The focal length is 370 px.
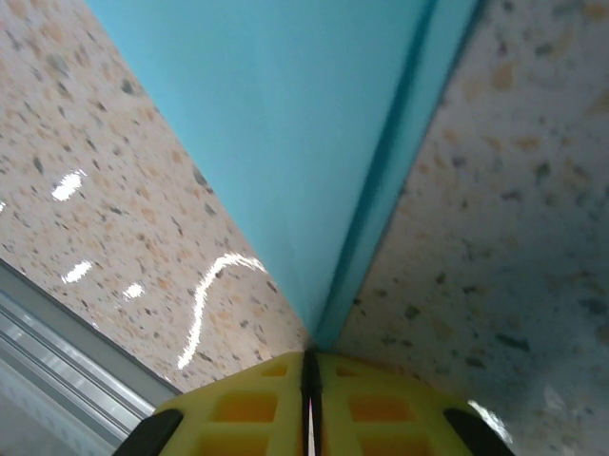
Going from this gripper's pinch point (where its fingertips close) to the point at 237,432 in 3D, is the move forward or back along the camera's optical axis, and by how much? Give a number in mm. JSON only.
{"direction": "back", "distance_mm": 35}

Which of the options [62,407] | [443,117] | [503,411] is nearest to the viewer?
[443,117]

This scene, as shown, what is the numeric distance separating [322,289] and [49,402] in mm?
226

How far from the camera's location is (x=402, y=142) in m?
0.057

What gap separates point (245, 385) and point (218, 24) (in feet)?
0.216

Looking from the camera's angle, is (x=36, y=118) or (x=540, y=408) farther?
(x=36, y=118)

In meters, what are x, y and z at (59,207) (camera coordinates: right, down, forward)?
(-0.074, -0.007, 0.110)

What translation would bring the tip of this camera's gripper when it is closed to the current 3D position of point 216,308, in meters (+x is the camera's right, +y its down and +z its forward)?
(-0.025, -0.014, 0.007)

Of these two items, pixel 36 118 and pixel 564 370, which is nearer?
pixel 564 370

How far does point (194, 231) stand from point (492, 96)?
0.067m

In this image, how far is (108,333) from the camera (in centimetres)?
13.8

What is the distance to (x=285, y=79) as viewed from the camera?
6.1cm

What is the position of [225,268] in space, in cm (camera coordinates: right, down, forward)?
(-2.0, 0.9, 9.1)

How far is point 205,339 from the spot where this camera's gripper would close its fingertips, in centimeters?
3.6

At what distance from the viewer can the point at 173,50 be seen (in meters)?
0.068

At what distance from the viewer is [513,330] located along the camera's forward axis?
0.213ft

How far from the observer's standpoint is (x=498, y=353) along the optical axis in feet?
0.225

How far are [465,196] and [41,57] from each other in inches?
3.71

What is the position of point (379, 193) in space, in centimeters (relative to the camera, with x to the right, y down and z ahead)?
(1.2, -0.7, 6.3)

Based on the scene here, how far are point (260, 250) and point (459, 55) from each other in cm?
5.3

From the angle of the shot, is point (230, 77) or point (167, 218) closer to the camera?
point (230, 77)

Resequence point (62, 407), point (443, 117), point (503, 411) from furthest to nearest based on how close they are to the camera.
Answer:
point (62, 407) → point (503, 411) → point (443, 117)

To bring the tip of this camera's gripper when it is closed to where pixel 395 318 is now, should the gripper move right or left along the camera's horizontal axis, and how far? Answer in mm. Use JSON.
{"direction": "right", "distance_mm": 17}

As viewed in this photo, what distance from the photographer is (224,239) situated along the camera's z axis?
8.6cm

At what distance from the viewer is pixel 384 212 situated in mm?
64

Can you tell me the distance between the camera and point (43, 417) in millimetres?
239

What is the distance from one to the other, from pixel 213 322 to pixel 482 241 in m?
0.074
